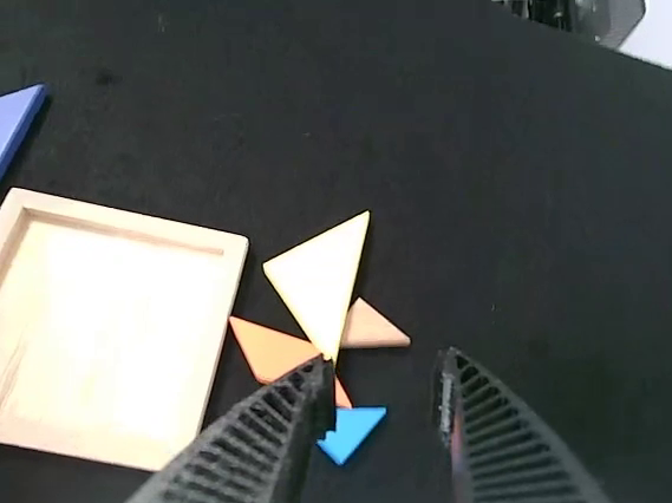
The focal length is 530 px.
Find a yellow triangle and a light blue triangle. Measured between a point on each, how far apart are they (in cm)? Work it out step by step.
Yellow triangle: pixel (318, 278), depth ≈ 28.1 cm
Light blue triangle: pixel (351, 431), depth ≈ 25.6 cm
Difference in the image plane ≈ 7.5 cm
Depth difference = 28.1 - 25.6 = 2.5 cm
Straight-line distance = √(difference in the image plane² + depth difference²) = √(7.5² + 2.5²) = 7.9 cm
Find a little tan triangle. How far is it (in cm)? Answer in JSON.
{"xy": [371, 328], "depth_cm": 27.7}
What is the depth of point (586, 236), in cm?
32.2
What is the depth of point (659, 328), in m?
0.308
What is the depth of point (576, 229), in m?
0.322
